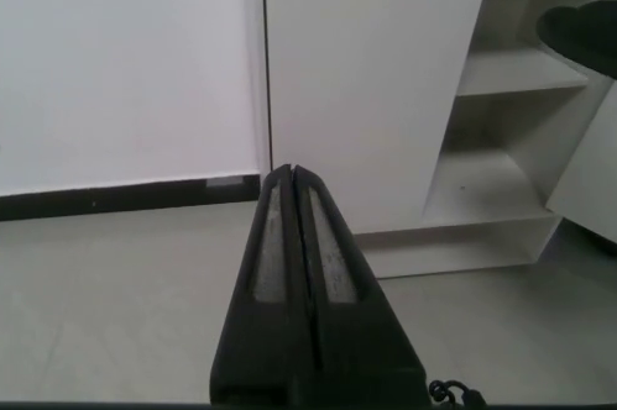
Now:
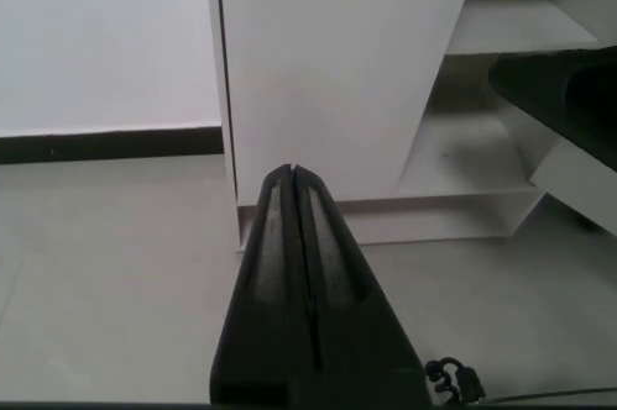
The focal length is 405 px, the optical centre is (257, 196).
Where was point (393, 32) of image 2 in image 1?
[413, 77]
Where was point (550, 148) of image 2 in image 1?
[561, 174]
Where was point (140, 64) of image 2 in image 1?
[180, 121]
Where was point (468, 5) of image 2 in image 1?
[470, 56]
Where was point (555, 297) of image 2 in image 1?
[588, 320]
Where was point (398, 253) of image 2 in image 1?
[428, 285]
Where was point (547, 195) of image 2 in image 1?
[564, 220]
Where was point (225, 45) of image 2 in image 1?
[272, 92]
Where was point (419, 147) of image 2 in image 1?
[438, 182]
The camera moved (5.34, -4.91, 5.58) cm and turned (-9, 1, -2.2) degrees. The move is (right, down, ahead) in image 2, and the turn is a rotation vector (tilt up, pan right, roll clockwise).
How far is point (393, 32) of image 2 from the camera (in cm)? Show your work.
Match in image 1: (413, 77)
Lens distortion: small
Corrected for the turn = (413, 77) rotated by (9, -1, 2.2) degrees = (420, 12)
Shift in x = 420 - 393 = 27 px
Pixels from centre = 420 - 257 = 163 px
Depth = (focal length * move right - pixels from centre * move ahead) / shift = (405 * 5.34 - 163 * 5.58) / 27 = (2162.7 - 909.54) / 27 = 1253.16 / 27 = 46.4 cm
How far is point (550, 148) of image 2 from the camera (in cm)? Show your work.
Match in image 1: (561, 174)
Lens distortion: too large to triangulate
Estimated depth ≈ 65.1 cm
